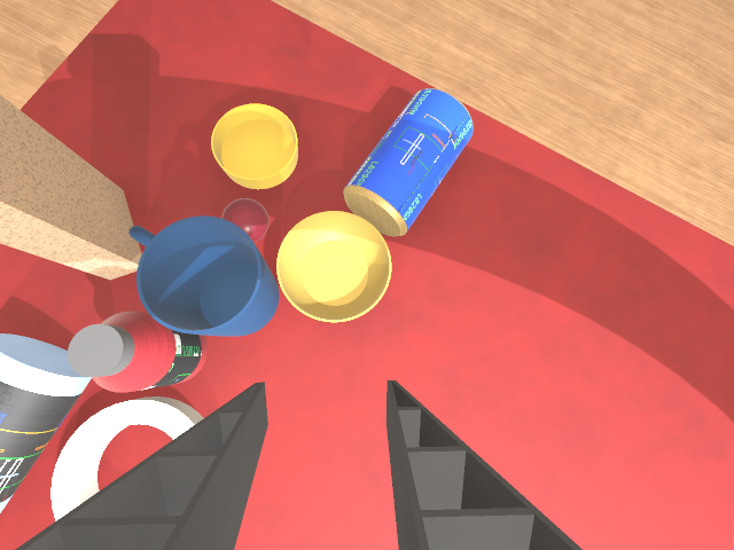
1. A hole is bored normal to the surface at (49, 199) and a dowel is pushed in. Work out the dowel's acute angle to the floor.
0 deg
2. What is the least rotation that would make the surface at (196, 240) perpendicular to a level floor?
2 deg
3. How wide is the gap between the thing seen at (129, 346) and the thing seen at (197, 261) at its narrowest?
5 millimetres
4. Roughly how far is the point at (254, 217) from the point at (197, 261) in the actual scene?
58 millimetres
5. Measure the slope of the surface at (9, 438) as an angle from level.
50 deg
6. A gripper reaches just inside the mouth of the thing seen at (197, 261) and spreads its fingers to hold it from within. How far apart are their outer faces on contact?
72 millimetres
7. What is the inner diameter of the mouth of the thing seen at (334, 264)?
92 millimetres
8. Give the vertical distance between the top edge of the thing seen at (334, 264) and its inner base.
30 millimetres
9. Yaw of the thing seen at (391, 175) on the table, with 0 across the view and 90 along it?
56 deg
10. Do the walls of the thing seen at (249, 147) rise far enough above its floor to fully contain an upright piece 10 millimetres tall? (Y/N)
Y
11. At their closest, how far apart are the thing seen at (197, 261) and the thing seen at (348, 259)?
3 millimetres
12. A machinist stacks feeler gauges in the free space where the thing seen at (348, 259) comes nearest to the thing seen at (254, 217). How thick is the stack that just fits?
24 millimetres
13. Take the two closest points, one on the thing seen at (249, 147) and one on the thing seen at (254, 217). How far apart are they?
18 millimetres
